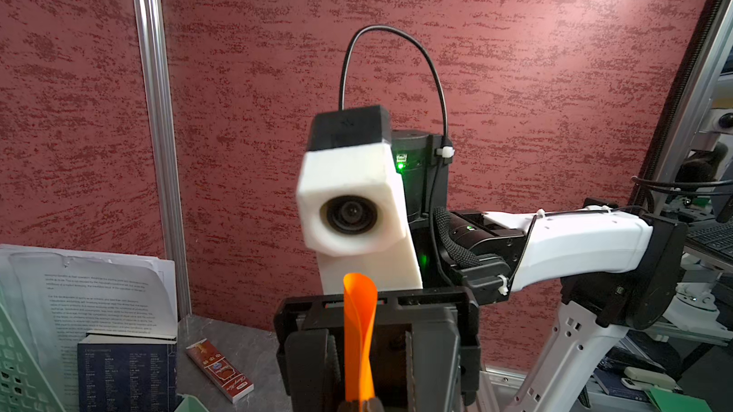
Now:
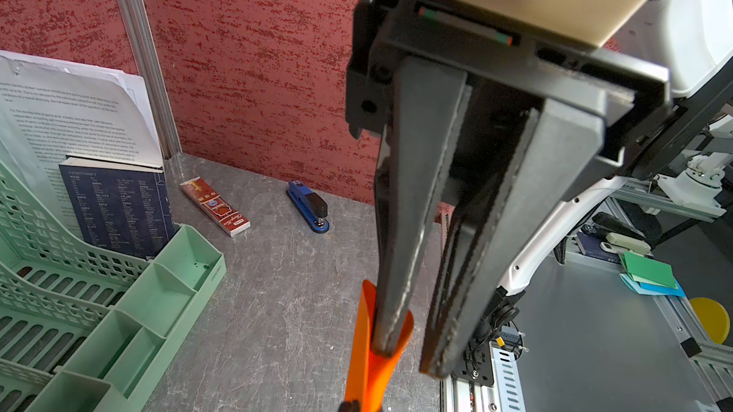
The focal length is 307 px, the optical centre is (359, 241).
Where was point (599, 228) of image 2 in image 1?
[614, 362]
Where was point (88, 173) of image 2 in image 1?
[103, 350]
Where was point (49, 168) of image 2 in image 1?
[66, 346]
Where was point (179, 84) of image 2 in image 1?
[198, 255]
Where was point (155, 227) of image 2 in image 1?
[157, 401]
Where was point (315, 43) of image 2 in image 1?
hidden
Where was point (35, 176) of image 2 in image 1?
[49, 354]
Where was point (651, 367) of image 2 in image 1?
out of view
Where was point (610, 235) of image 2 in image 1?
[628, 370]
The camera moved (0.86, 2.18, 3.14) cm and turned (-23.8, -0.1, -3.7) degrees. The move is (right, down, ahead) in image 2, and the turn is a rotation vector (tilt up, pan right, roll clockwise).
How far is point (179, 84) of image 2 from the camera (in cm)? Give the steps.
Same point in image 1: (198, 255)
Lens distortion: small, but non-square pixels can throw off triangulation
Estimated depth: about 71.3 cm
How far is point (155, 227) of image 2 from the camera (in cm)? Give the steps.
Same point in image 1: (157, 401)
Lens distortion: small, but non-square pixels can throw off triangulation
Estimated depth: about 49.6 cm
